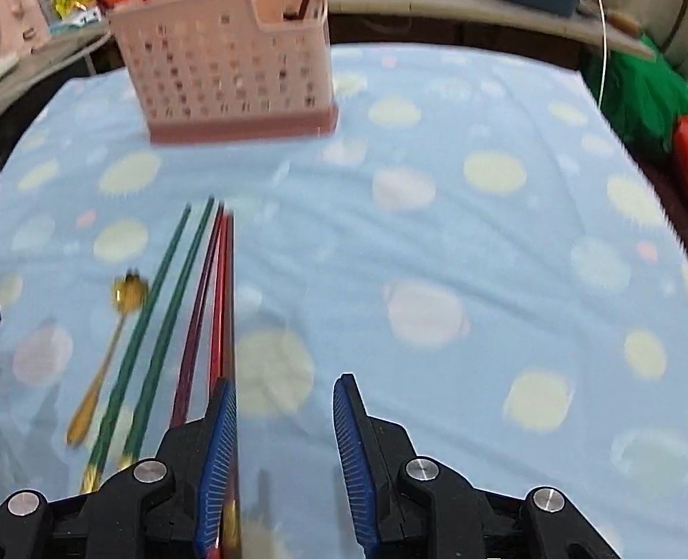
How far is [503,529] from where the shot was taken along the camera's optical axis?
68 mm

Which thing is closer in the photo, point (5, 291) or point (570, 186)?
point (5, 291)

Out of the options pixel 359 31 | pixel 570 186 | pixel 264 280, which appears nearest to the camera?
pixel 264 280

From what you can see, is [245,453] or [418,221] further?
[418,221]

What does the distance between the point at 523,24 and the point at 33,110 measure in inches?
33.20

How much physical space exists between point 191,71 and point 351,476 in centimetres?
34.2

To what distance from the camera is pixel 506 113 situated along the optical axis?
386 mm

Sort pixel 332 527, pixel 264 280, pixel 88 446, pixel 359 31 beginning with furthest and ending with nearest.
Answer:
1. pixel 359 31
2. pixel 264 280
3. pixel 88 446
4. pixel 332 527

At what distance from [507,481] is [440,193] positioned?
202mm

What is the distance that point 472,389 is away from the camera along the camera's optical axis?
0.21 meters

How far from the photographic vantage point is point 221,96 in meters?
0.34

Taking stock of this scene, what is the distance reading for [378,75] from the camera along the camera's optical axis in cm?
44.4

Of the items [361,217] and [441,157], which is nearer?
[361,217]

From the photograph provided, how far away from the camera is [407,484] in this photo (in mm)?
75

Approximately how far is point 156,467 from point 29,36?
86.5 centimetres

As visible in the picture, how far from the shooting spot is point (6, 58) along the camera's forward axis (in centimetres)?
48.0

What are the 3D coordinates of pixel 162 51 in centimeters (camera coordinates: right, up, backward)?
(-14.6, 19.6, -29.8)

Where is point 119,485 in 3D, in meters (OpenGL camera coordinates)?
(-0.041, -0.039, -0.065)

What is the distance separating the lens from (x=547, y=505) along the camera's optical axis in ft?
0.22

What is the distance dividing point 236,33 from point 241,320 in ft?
0.74

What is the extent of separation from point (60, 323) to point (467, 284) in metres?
0.27

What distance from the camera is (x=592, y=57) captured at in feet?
2.29

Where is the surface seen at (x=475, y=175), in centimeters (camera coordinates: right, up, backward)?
(10.5, 8.1, -31.7)
